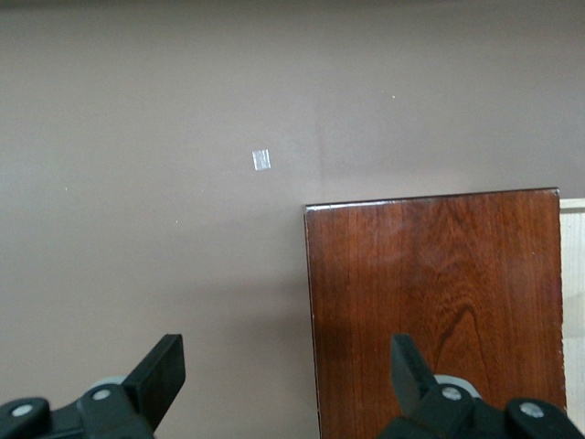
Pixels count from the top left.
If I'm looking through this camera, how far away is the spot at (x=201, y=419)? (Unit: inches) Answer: 22.9in
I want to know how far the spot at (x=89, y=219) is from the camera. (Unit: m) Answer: 0.566m
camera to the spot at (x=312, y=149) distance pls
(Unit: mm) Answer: 560mm
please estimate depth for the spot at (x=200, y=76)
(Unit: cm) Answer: 55.4cm
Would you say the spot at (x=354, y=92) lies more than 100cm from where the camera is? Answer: Nope
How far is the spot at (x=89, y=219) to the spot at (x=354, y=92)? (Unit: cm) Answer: 46.8cm
